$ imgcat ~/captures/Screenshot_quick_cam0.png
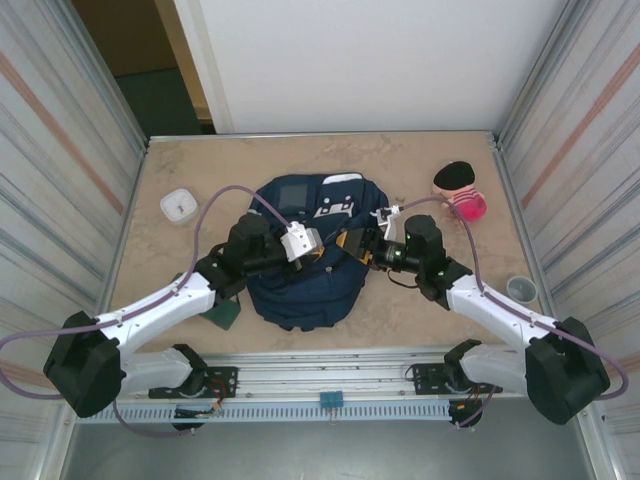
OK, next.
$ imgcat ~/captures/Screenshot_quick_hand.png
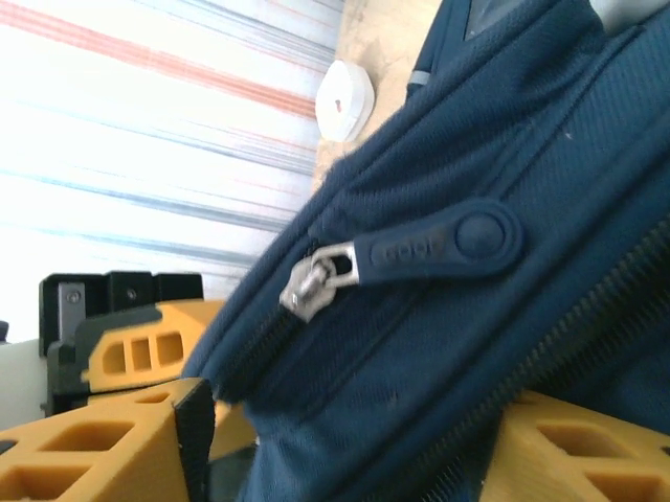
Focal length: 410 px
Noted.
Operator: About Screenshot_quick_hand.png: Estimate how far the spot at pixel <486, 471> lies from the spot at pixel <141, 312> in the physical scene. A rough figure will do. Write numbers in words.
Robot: twelve centimetres
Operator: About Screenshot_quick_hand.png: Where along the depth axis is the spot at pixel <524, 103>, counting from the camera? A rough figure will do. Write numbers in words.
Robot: eight centimetres
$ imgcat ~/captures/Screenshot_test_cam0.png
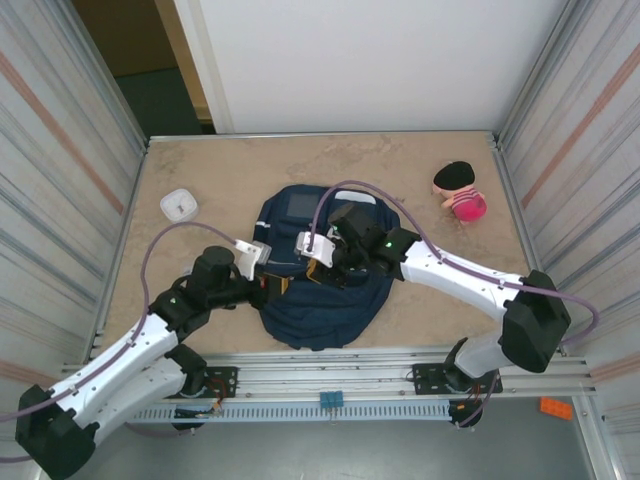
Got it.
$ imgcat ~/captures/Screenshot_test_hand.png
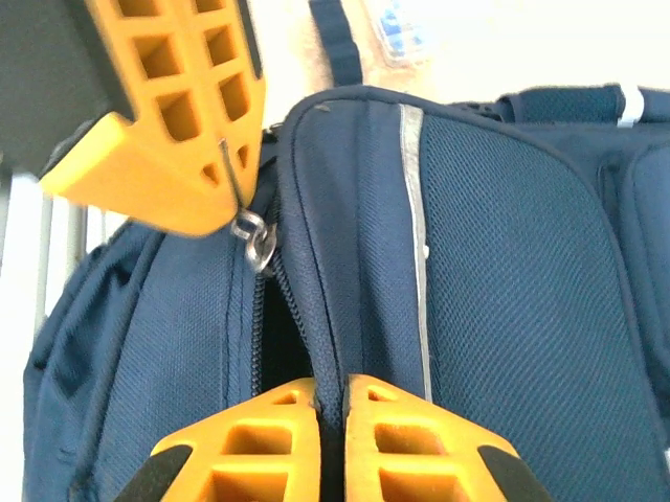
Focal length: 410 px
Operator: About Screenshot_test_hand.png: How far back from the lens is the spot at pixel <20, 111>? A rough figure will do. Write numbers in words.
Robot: eight centimetres
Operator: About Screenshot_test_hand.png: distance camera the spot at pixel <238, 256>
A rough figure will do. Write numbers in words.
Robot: eleven centimetres
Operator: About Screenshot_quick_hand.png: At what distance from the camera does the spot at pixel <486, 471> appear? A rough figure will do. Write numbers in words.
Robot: eight centimetres
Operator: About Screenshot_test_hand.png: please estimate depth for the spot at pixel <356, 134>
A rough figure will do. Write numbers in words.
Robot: thirteen centimetres
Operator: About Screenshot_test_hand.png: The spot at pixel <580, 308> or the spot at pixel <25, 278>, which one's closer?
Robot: the spot at pixel <580, 308>
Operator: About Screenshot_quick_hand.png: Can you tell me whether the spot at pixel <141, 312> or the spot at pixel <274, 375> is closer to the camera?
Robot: the spot at pixel <274, 375>
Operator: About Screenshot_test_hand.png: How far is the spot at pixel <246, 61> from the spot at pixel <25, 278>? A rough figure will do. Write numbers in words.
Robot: twenty-four centimetres
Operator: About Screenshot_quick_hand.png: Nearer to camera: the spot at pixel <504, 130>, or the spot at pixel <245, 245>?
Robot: the spot at pixel <504, 130>
